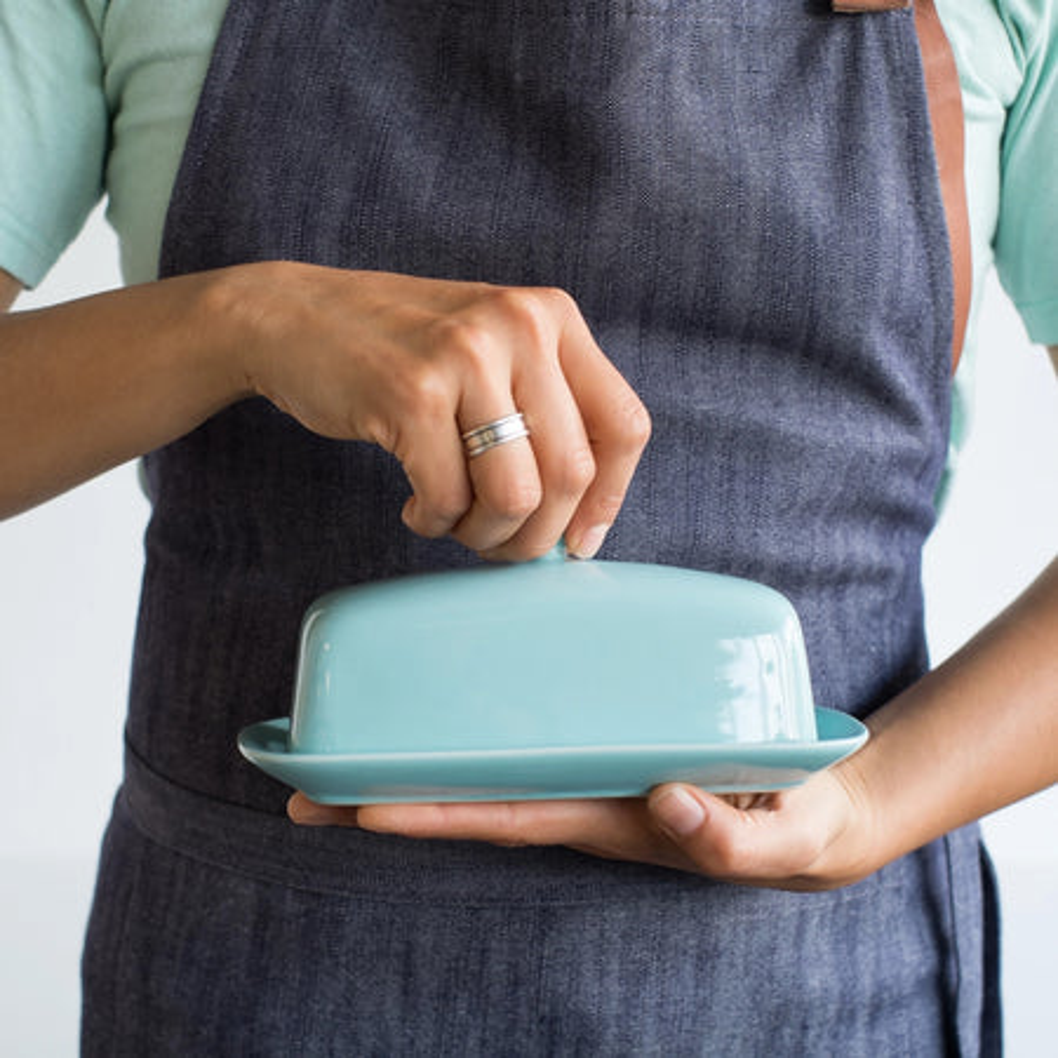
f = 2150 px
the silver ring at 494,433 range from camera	68 cm
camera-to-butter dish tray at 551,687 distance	71 cm
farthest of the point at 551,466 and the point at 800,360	The point at 800,360
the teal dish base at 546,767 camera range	70 cm
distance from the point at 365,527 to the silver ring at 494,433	15 cm
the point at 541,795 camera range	73 cm
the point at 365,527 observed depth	82 cm
